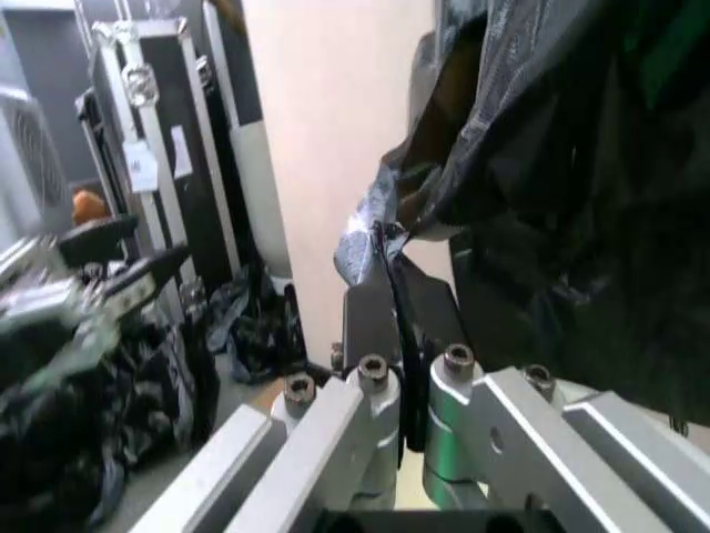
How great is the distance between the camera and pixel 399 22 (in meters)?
0.50

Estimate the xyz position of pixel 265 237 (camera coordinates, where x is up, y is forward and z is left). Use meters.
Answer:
(0.078, 1.220, 0.289)

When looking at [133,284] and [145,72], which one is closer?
[133,284]

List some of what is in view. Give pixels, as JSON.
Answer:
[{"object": "bag", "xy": [554, 167]}]

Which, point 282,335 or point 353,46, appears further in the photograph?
point 282,335

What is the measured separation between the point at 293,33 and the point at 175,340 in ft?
1.83

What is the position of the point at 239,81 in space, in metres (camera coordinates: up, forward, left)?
(0.500, 1.290, 0.403)

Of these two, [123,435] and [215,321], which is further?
[215,321]

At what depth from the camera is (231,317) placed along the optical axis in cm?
116.4

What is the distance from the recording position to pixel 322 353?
0.86m

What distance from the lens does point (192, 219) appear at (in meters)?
1.12

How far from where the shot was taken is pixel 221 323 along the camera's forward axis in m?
1.15

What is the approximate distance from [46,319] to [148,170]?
93.7 cm

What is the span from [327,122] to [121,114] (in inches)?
26.14

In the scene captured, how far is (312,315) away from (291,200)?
0.21 m

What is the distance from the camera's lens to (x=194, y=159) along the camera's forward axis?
1106 millimetres

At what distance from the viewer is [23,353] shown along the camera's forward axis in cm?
20.9

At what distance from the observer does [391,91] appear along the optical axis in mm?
540
